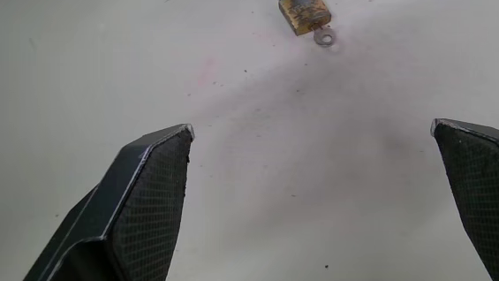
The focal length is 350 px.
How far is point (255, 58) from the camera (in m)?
0.201
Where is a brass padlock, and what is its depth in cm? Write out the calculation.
Pixel: (303, 8)
Edge pixels: (288, 22), (322, 0)
Apparent size = sqrt((322 - 288)^2 + (22 - 0)^2) = 40 px
Actual size: about 2.4 cm
Depth = focal length * actual size / apparent size = 350 * 2.4 / 40 = 21.0 cm
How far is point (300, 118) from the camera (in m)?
0.181
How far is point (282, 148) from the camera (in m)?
0.173
